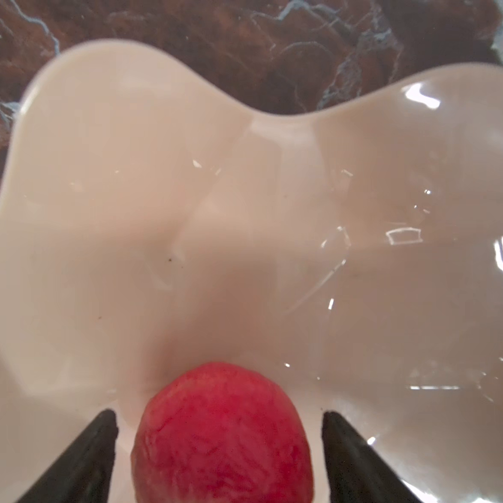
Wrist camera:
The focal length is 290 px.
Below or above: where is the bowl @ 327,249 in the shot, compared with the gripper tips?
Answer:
above
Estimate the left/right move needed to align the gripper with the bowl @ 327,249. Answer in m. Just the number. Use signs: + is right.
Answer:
0.041
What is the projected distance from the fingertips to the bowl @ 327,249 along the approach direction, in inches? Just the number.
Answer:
1.2
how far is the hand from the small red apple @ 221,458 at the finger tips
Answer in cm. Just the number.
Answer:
2.3
